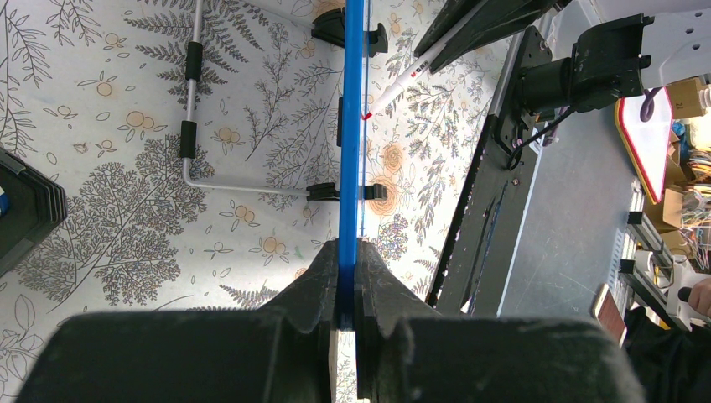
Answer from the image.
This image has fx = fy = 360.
lateral delta fingertips to the marker located at <416, 70>
No need to be exact.
Answer:
0.04 m right.
What is the depth value of the marker located at <416, 70>? No need to be exact.
Answer:
0.26 m.
